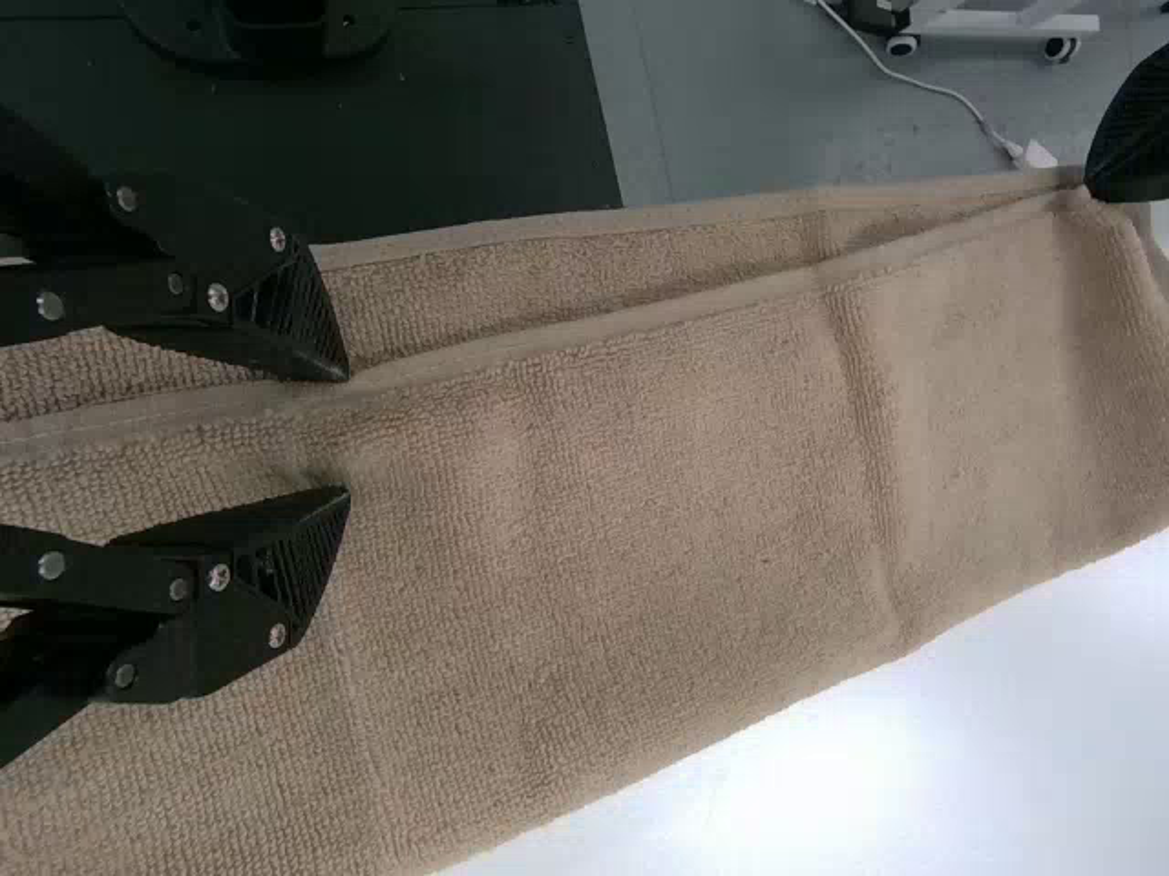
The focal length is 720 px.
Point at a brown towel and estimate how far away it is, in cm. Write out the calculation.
Pixel: (684, 464)
Edge pixels: (549, 217), (604, 793)
Span in the image = sqrt((604 - 549)^2 + (793 - 217)^2) = 579 px
True span ≈ 17.5 cm
Depth = focal length * true span / span in the image = 720 * 17.5 / 579 = 21.8 cm
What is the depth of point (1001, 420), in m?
0.292
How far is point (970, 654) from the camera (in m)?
0.303
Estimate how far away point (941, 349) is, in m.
0.278
